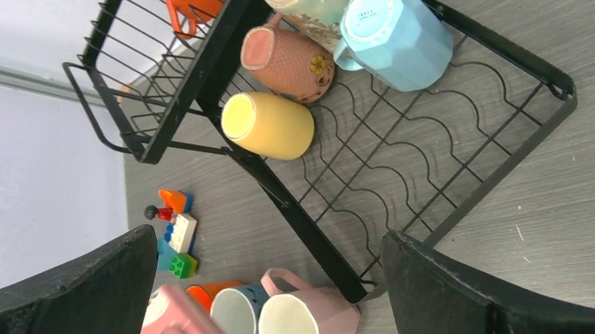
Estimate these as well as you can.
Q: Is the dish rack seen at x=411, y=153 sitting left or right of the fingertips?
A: Right
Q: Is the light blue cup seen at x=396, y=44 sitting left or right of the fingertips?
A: Right
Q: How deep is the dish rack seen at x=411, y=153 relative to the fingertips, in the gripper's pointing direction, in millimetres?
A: 224 millimetres
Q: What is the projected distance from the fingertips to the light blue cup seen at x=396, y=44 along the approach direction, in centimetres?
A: 24 centimetres
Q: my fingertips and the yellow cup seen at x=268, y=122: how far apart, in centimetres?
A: 32 centimetres
